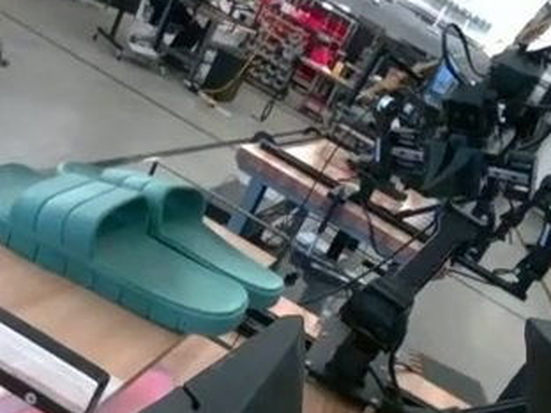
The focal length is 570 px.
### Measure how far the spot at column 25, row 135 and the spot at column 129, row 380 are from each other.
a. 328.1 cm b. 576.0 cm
a

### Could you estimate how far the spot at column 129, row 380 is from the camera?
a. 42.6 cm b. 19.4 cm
a

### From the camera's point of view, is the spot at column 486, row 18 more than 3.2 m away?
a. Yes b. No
a

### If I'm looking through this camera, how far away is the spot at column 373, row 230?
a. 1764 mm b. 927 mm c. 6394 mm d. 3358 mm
a

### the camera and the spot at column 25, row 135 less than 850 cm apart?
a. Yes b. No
a

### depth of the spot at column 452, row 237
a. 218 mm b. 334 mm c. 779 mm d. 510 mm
c

